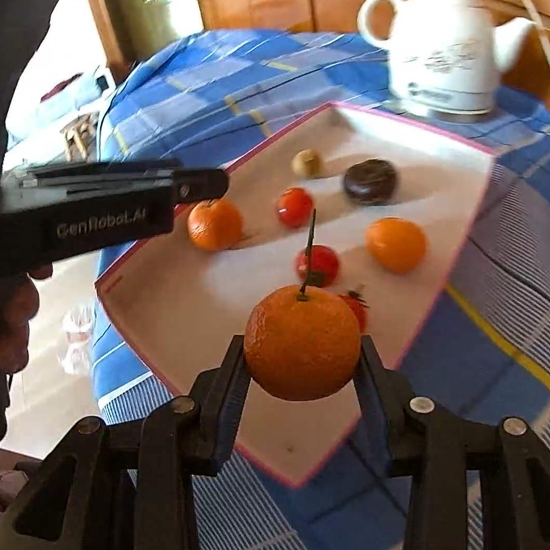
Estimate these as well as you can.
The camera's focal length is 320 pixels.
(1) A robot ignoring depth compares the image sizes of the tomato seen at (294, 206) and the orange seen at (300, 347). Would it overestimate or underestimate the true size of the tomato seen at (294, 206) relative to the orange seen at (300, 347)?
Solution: underestimate
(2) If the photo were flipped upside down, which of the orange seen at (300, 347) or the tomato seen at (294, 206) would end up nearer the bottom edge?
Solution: the tomato
